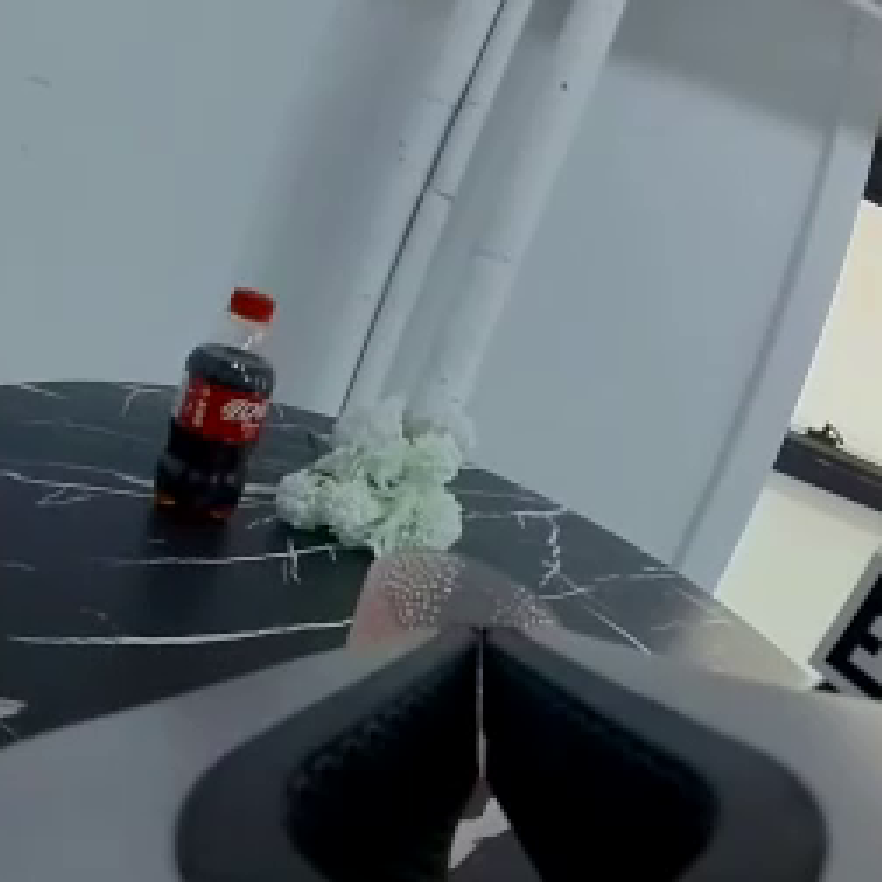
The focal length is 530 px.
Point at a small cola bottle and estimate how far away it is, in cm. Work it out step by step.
Location: (215, 414)
Endpoints: (180, 393), (264, 417)
Size in the image = √((264 - 180)² + (417 - 393)²) = 87 px
Actual size ≈ 5.7 cm
Distance = focal length · actual size / size in the image = 530 · 5.7 / 87 = 34.7 cm
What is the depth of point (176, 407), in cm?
32.3
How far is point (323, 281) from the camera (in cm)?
96.6
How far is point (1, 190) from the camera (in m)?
0.456
